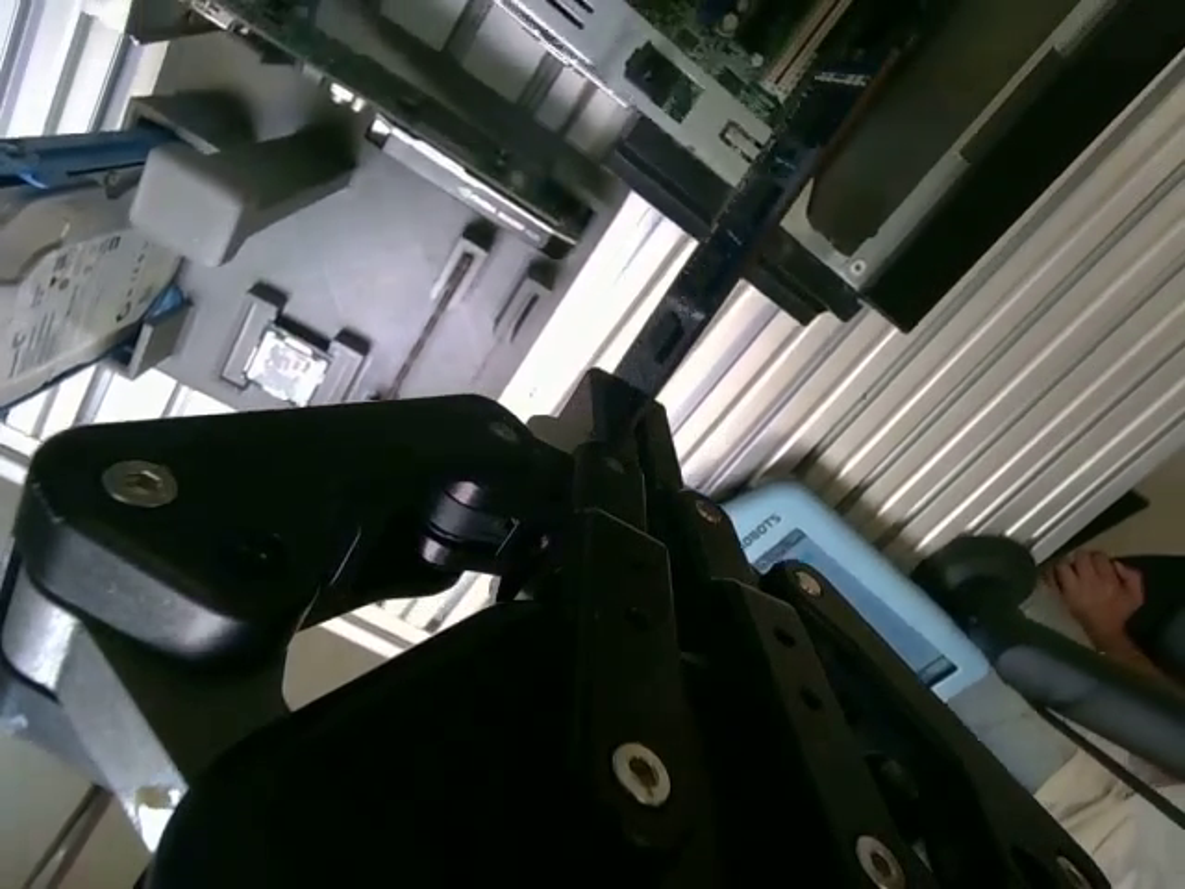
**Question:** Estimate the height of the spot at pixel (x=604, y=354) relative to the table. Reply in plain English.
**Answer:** Its height is 0.0 in.

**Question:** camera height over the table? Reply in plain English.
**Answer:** The camera is at 14.6 in.

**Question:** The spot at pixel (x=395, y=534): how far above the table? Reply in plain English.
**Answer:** Its height is 11.3 in.

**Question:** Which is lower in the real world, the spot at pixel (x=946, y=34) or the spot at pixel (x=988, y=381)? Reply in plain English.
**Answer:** It's the spot at pixel (x=988, y=381).

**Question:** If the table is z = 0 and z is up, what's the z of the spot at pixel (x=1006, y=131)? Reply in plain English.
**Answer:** Its height is 6.5 in.

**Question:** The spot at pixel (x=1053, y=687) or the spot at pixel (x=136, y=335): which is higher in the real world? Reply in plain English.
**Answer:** The spot at pixel (x=1053, y=687) is higher.

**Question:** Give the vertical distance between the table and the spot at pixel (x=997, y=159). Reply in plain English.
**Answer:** Its height is 6.5 in.

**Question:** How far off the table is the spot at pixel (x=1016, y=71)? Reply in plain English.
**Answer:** It's 6.4 in up.

